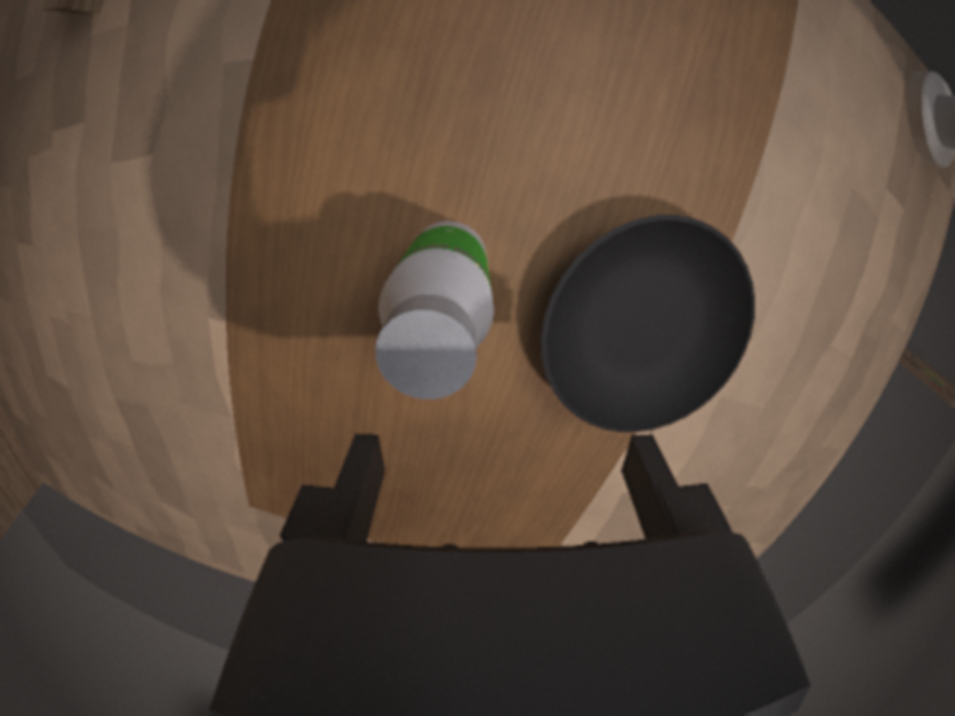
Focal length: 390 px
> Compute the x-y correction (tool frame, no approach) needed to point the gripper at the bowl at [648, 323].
9 cm right and 1 cm up
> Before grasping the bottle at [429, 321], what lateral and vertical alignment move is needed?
2 cm left and 6 cm up
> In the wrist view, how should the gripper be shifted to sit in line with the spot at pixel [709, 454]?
19 cm right and 11 cm down
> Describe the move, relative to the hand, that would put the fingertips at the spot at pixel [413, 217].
5 cm left, 7 cm up and 10 cm forward
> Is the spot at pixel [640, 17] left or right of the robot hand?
right
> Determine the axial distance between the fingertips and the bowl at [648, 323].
10 cm
